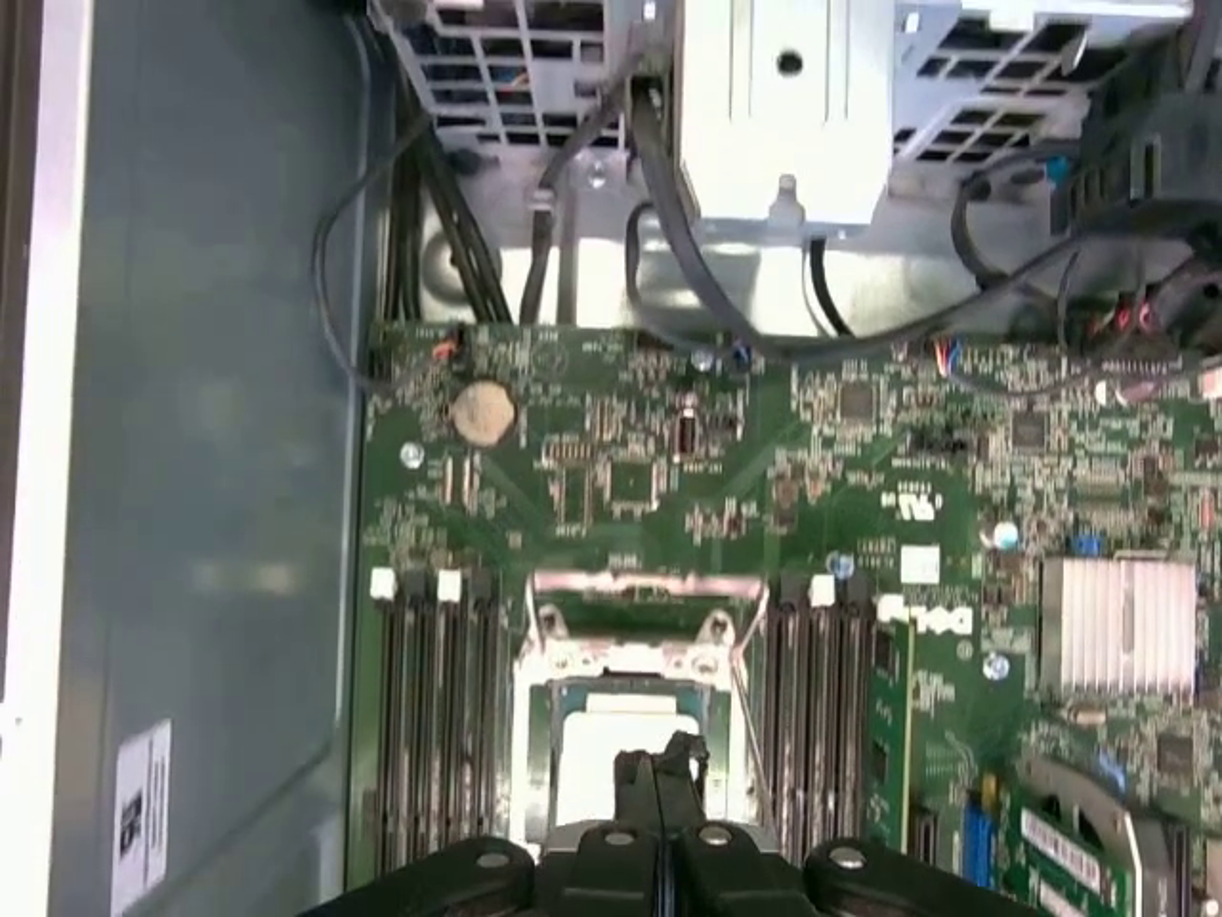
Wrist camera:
Operator: If a robot told to pick up whichever of the ribbed silver heatsink at (1116, 621) or the cpu at (608, 730) is on the right grabbed the wrong one, which did it grab?
Robot: The cpu.
Operator: If paper is unrolled rightward across the image from beyond both, which of the ribbed silver heatsink at (1116, 621) or the cpu at (608, 730) vanishes under it first?
Robot: The cpu.
Operator: Tearing strips off a print of this image starting at its bottom, which of the coin cell battery at (482, 411) or the cpu at (608, 730) is torn away first?
Robot: The cpu.
